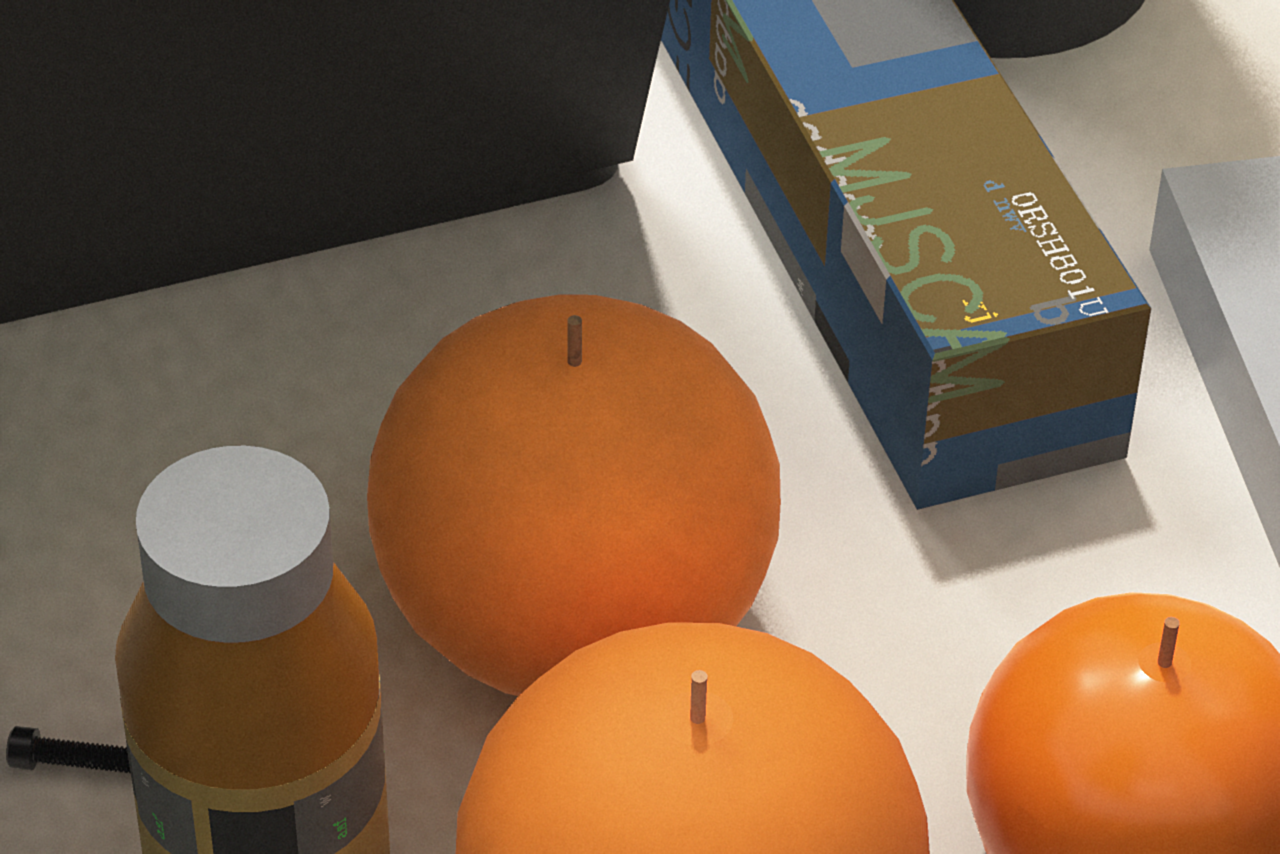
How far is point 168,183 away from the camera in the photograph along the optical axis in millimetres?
692

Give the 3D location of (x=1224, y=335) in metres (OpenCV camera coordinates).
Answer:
(0.116, -0.018, 0.695)

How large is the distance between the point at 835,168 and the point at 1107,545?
0.092 meters

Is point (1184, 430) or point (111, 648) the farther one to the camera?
point (1184, 430)

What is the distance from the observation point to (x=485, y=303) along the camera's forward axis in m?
0.727

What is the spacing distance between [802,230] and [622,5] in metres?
0.063

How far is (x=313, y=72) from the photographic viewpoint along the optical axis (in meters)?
0.673

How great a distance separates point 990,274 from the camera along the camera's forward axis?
0.672 m

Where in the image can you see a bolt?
(62, 752)

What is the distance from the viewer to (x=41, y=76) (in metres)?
0.643

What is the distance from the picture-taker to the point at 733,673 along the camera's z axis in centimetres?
56.3

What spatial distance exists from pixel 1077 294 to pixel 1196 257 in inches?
1.96

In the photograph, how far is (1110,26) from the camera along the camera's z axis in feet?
2.591

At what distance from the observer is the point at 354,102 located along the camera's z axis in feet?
2.256

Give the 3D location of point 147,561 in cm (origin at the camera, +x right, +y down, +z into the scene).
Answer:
(-7.6, 2.1, 53.9)

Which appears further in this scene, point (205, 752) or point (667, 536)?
point (667, 536)

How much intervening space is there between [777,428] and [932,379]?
0.051 metres

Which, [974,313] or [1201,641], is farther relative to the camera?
[974,313]
